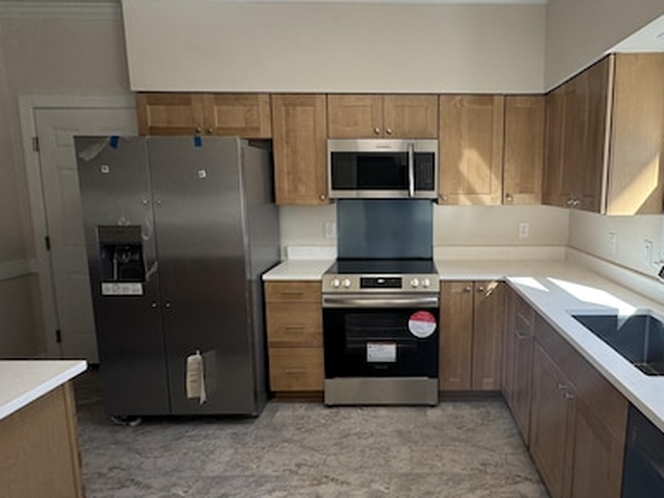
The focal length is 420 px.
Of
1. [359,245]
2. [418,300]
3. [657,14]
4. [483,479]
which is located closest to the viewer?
[657,14]

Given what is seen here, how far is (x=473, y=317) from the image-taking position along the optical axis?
2648 mm

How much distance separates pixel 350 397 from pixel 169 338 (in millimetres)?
1186

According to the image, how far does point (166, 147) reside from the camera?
264cm

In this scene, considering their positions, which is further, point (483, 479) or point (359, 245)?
point (359, 245)

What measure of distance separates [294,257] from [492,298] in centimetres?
154

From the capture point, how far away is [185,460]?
253cm

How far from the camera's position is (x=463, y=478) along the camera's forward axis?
2051 millimetres

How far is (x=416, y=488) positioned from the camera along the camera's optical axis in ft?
6.66

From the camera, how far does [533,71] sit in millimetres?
2664

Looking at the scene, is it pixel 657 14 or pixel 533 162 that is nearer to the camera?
pixel 657 14

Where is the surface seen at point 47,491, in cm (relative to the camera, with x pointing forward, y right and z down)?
(152, -86, 76)

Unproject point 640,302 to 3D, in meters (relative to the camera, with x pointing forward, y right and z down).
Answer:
(1.81, 1.51, 0.26)

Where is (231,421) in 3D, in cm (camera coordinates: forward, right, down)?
(287, -59, 110)

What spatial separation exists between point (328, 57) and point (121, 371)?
2.39m

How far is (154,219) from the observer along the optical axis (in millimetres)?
2710

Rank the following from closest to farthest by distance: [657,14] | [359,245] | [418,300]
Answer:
[657,14] < [418,300] < [359,245]

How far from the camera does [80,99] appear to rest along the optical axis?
3.55 metres

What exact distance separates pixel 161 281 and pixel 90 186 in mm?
663

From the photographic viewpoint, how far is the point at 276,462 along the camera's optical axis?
239cm

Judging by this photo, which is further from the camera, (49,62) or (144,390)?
(49,62)

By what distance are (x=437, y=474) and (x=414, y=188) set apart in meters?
1.72

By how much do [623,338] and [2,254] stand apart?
165 inches
